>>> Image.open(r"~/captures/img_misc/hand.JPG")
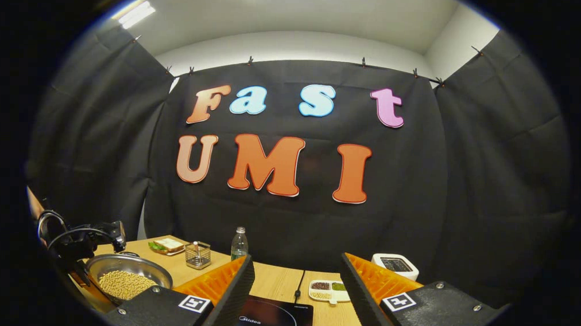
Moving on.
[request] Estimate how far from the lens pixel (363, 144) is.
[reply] ~30.4 inches.
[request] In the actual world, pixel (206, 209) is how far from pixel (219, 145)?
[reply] ~14.2 inches.
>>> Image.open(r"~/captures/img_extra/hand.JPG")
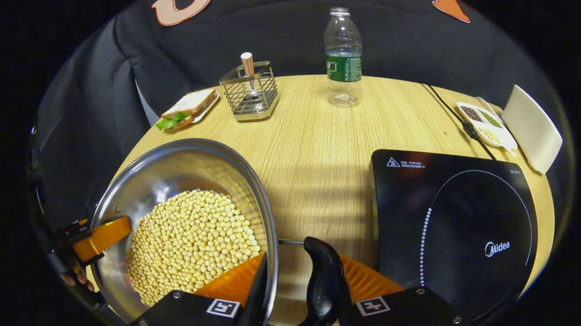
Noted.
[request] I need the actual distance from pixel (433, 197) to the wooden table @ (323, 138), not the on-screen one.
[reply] ~7.0 inches.
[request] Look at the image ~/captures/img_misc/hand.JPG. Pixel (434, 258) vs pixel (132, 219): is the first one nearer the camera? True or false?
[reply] True.
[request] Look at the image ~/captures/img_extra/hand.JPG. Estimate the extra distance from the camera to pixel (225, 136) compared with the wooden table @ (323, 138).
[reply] ~1.8 inches.
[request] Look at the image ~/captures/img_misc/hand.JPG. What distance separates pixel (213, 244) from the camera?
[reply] ~31.1 inches.
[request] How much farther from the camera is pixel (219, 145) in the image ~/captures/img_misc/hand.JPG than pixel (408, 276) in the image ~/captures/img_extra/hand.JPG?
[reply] 30.9 inches.
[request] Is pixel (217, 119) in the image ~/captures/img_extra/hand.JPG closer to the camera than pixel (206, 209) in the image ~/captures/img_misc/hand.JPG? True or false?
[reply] True.
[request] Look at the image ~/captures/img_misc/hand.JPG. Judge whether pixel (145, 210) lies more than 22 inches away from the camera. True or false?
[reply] True.
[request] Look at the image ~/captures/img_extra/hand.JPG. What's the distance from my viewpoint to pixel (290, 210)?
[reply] ~7.9 inches.
